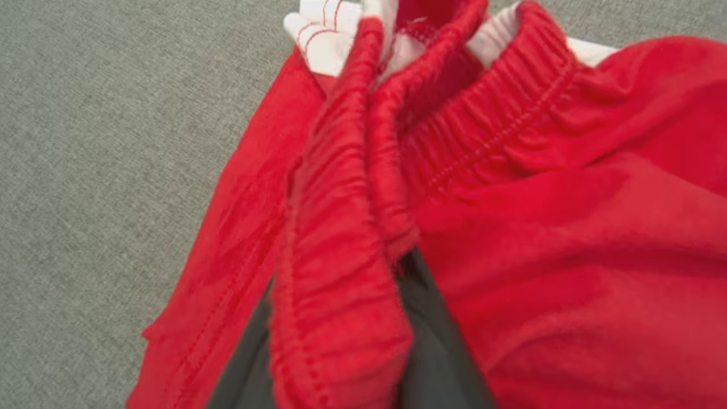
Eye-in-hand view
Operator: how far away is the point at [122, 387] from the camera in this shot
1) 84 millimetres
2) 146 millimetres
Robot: 2
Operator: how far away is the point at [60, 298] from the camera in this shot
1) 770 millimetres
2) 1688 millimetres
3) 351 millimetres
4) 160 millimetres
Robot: 4
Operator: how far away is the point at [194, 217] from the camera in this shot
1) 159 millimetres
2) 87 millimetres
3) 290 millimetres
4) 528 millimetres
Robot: 1
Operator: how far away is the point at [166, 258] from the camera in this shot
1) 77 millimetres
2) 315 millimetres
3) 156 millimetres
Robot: 3
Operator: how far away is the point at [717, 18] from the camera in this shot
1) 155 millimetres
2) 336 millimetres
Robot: 1
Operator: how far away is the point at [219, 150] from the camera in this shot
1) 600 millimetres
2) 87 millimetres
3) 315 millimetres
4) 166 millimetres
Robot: 4
